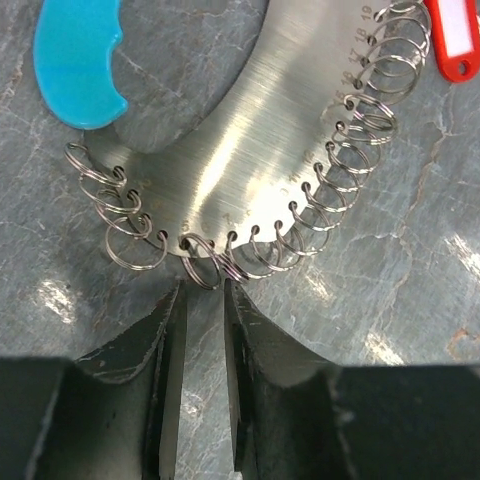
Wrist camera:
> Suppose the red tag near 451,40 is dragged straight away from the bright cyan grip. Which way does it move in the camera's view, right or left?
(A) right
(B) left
A
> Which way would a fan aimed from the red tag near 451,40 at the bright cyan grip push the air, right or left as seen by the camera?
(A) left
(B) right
A
